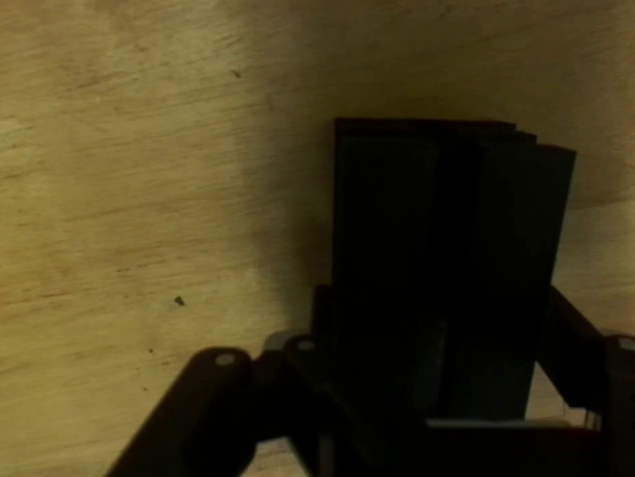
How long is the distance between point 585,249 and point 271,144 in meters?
0.134

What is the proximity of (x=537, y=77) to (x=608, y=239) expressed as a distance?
7.2 cm

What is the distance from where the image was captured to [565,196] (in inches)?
5.30

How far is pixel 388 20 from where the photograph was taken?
17.7cm

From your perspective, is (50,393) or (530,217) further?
(50,393)

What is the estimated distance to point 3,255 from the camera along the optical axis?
21.1cm

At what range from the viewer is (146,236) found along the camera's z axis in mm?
205

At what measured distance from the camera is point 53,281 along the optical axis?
0.213 m

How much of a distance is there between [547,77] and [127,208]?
0.552ft

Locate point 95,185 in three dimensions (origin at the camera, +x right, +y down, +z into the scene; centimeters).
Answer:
(-8.7, -2.1, 20.0)

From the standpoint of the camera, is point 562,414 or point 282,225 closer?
point 282,225

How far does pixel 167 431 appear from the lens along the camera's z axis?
3.59 inches

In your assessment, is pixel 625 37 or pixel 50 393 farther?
pixel 50 393

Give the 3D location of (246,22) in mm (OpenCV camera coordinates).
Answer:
(-25, -77, 179)

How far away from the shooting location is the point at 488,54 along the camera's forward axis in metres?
0.178

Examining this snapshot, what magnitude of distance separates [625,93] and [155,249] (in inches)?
7.53

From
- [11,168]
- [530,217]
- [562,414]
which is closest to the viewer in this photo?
[530,217]

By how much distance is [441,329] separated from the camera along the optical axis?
150mm

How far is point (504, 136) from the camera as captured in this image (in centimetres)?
14.4

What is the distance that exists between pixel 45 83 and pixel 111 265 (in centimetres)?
7.3

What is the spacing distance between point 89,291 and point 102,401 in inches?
2.11

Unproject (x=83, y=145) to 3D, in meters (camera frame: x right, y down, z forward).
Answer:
(-0.089, -0.036, 0.195)

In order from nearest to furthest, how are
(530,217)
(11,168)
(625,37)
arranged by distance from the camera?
(530,217) → (625,37) → (11,168)
